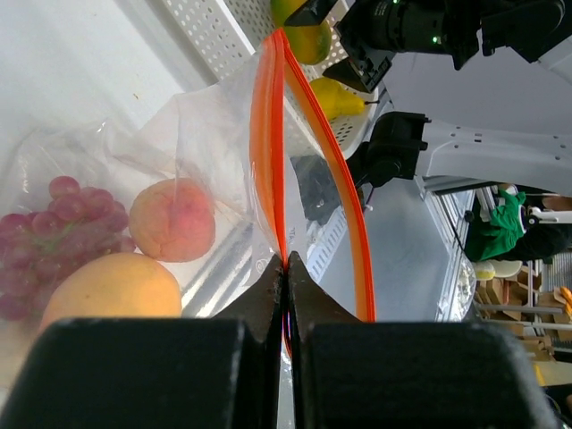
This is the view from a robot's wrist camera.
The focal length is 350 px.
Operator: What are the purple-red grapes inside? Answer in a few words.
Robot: A clear plastic bag
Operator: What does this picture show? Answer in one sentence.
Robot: A robot gripper is at the edge of a clear plastic bag with orange strips that has grapes and other fruit in it, while another robot arm reaches over a white basket of fruit.
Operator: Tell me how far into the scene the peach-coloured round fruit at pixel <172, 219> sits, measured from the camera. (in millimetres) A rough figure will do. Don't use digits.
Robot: Two hundred seventy-nine millimetres
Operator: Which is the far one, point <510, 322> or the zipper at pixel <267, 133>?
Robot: Point <510, 322>
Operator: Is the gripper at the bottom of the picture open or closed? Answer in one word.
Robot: Closed
